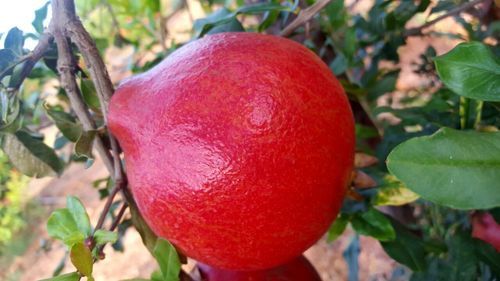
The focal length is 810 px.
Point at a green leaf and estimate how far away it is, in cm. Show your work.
Pixel: (142, 227)
Endpoints: (129, 202), (153, 251)
Span in the image = √((153 − 129)² + (251 − 202)²) = 55 px
Real span ≈ 2.2 cm
Distance from the camera = focal length × real span / span in the image = 810 × 2.2 / 55 = 32.4 cm
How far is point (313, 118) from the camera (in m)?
0.29
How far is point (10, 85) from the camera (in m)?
0.33
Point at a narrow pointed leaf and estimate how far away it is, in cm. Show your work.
Pixel: (79, 215)
Endpoints: (69, 196), (89, 234)
Span in the image = √((89 − 69)² + (234 − 196)²) = 43 px
Real span ≈ 1.6 cm
Distance from the camera = focal length × real span / span in the image = 810 × 1.6 / 43 = 30.1 cm
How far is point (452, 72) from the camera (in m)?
0.28
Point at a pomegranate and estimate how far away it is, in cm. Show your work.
Pixel: (236, 147)
Endpoints: (138, 75), (332, 219)
Span in the image = √((332 − 138)² + (219 − 75)²) = 242 px
Real span ≈ 8.7 cm
Distance from the camera = focal length × real span / span in the image = 810 × 8.7 / 242 = 29.1 cm
